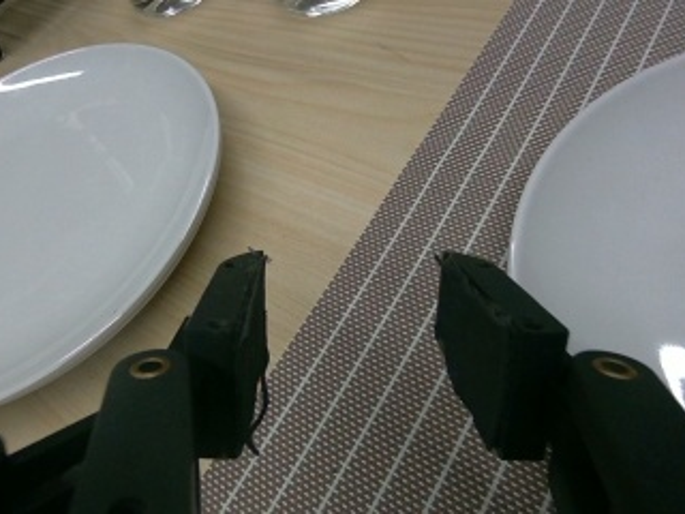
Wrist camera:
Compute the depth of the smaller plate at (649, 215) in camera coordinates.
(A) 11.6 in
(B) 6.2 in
B
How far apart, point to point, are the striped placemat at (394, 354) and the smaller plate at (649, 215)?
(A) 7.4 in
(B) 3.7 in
B
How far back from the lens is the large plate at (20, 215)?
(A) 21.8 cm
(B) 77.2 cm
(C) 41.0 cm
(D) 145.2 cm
A
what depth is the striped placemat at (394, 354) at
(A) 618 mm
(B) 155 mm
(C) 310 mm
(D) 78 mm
B
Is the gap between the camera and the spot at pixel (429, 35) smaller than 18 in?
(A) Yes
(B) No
A
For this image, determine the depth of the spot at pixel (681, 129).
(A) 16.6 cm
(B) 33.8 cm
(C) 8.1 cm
A
